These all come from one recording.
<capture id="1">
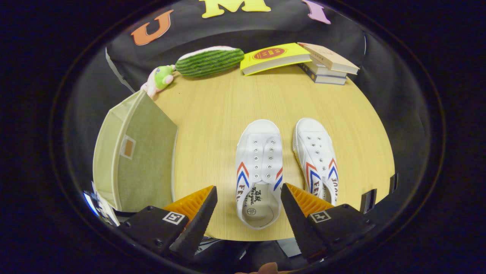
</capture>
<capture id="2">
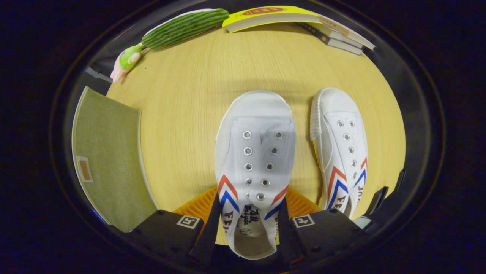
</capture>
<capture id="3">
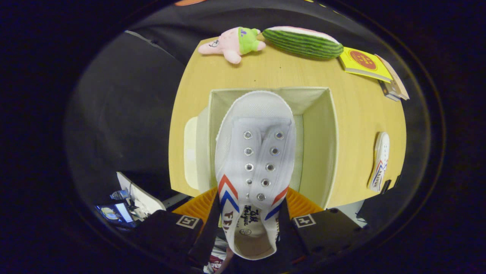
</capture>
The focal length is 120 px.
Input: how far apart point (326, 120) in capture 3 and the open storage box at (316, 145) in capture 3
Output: about 6.2cm
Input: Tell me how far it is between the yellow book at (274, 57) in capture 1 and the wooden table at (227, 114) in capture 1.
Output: about 29.8cm
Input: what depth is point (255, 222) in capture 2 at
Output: about 10.6cm
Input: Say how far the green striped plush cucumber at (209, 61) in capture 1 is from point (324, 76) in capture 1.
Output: about 42.5cm
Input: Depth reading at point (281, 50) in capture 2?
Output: about 17.2cm
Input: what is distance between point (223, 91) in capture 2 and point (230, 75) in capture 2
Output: about 3.8cm
